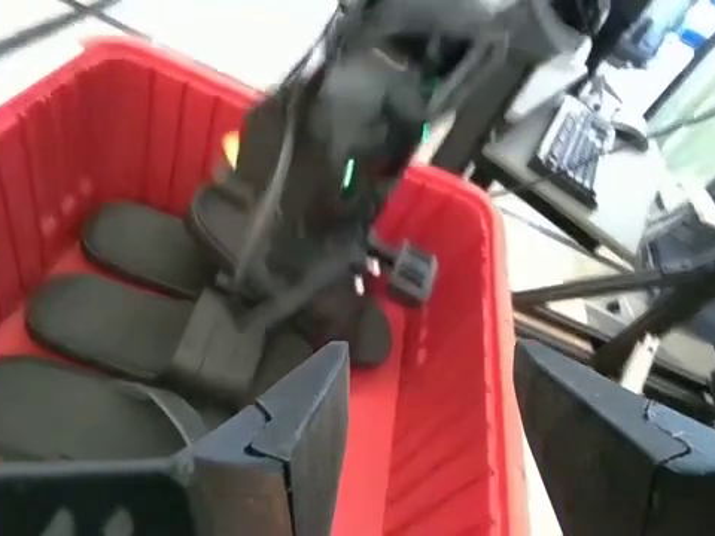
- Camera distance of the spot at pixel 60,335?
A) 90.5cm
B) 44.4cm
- B)
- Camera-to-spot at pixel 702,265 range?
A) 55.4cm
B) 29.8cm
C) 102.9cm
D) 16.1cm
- A)
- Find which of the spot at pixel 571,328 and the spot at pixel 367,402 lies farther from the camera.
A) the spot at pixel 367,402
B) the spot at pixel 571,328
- B)
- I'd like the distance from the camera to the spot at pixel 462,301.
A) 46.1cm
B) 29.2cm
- A)
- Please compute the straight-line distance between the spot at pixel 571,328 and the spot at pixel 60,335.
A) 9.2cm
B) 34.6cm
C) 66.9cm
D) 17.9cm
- C)
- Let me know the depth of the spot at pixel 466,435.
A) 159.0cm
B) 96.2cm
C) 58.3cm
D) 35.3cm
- D)
